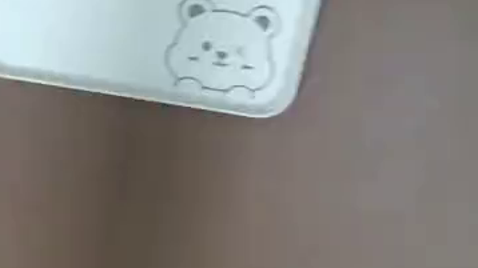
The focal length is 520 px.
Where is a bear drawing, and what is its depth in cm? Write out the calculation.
Pixel: (218, 52)
Opposite edges: (175, 38), (271, 54)
Apparent size = sqrt((271 - 175)^2 + (54 - 38)^2) = 97 px
Physical size ≈ 9.1 cm
Depth = focal length * physical size / apparent size = 520 * 9.1 / 97 = 48.8 cm
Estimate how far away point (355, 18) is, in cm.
47.4
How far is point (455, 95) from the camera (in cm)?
49.7
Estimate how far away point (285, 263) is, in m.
0.564
